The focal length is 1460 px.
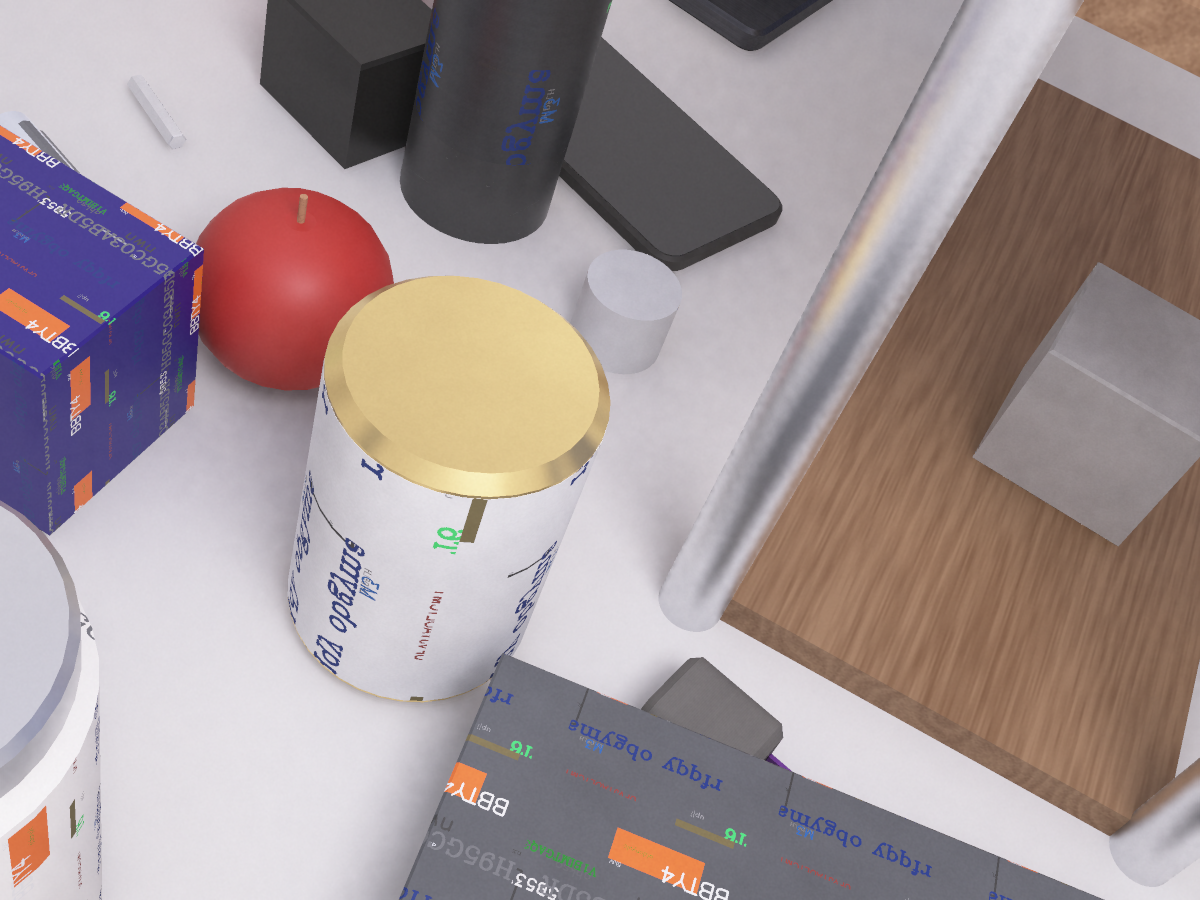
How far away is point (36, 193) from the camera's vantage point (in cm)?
42.1

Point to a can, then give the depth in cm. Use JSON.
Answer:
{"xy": [439, 482], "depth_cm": 35.0}

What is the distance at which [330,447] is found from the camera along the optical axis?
36.6cm

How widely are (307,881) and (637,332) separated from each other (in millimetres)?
223

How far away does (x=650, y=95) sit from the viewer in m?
0.63

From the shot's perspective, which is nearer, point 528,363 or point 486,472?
point 486,472

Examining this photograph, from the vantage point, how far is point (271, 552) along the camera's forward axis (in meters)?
0.45

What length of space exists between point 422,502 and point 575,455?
0.04 meters

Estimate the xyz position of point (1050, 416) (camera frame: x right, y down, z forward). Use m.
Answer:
(0.156, -0.012, 0.509)

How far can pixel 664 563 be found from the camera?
0.49m

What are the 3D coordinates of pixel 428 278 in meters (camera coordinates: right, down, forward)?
(-0.045, -0.045, 0.387)

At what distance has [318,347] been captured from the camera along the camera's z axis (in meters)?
0.46

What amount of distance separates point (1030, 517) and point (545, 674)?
8.44 inches

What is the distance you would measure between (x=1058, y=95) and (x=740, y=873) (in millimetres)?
472

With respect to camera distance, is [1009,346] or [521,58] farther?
[1009,346]

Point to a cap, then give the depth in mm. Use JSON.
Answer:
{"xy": [627, 309], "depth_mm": 517}

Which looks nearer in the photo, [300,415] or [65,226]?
[65,226]

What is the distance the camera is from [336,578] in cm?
39.4

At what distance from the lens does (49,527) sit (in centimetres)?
43.2
